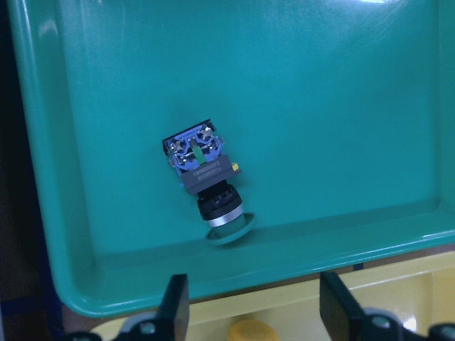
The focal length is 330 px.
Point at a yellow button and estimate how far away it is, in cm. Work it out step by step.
Pixel: (247, 329)
Edges: (229, 330), (273, 330)
Span in the image = 273 - 229 = 44 px
True span: about 3.2 cm
Distance = focal length * true span / span in the image = 330 * 3.2 / 44 = 24.0 cm
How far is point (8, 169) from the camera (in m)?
0.206
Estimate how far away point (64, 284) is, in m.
0.199
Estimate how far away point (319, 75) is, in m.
0.253
